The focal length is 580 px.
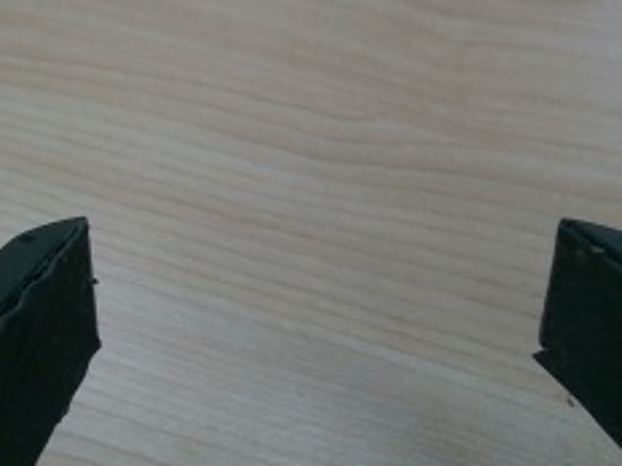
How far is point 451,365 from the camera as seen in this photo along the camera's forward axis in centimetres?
14.4

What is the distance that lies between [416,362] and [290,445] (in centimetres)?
3.6

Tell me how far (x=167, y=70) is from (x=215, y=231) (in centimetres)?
7.2

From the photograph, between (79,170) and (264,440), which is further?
(79,170)

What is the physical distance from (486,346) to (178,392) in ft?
0.249

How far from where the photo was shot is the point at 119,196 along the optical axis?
170mm

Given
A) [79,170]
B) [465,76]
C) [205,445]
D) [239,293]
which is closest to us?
[205,445]

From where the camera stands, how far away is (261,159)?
180 millimetres

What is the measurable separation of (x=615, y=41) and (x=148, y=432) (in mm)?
201

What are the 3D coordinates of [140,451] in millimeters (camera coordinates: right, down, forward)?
(-39, 49, 131)

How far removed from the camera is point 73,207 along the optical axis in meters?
0.168

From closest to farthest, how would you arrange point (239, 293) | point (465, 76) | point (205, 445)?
point (205, 445) < point (239, 293) < point (465, 76)

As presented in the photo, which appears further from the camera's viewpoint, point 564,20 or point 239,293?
point 564,20

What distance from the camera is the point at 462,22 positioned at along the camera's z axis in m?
0.218

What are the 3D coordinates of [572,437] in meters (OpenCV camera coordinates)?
(0.058, 0.046, 0.136)

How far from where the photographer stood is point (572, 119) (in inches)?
7.52

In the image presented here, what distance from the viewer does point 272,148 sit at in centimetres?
18.2

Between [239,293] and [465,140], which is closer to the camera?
[239,293]

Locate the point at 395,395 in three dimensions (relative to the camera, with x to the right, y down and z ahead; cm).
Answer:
(2.0, 3.8, 14.0)

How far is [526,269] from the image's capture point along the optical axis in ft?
0.524

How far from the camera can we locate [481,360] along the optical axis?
14.5cm

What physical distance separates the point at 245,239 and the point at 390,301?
0.043 m

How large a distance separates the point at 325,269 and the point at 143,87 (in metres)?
0.095
